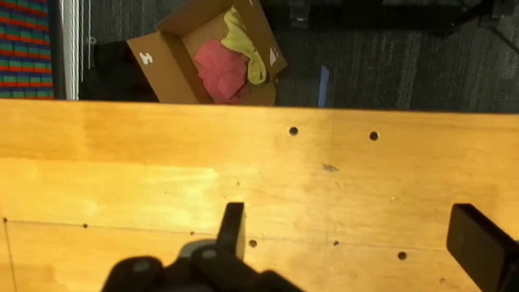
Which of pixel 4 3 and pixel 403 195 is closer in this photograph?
pixel 403 195

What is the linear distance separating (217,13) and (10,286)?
1.041 metres

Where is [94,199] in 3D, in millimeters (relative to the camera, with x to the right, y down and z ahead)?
(-190, 63, 450)

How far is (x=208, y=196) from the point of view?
1.395 feet

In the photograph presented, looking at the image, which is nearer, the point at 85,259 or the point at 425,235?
the point at 425,235

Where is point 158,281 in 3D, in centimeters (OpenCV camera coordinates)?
(-2.7, 3.7, 10.3)

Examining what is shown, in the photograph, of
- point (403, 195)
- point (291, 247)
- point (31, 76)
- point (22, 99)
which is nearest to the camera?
point (403, 195)

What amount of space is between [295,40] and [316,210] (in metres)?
1.007

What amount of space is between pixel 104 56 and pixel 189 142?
3.464 feet

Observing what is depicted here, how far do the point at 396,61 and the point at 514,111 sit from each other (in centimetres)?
42.6

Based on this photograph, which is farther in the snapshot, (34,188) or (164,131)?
(34,188)

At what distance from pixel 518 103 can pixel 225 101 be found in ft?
3.202

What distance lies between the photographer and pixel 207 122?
1.360 feet

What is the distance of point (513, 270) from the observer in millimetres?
96

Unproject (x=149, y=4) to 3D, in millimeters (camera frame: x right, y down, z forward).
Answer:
(-387, -499, 1391)

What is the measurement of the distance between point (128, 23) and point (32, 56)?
34.1cm

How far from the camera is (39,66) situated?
1246 millimetres

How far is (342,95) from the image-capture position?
131.5 cm

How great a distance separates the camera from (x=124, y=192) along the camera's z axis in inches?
17.39

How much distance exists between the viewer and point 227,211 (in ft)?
0.471

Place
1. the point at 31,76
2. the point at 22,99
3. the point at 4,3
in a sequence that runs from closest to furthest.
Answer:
the point at 22,99, the point at 4,3, the point at 31,76

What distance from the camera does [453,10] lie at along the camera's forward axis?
121.8 centimetres

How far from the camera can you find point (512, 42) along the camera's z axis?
47.62 inches
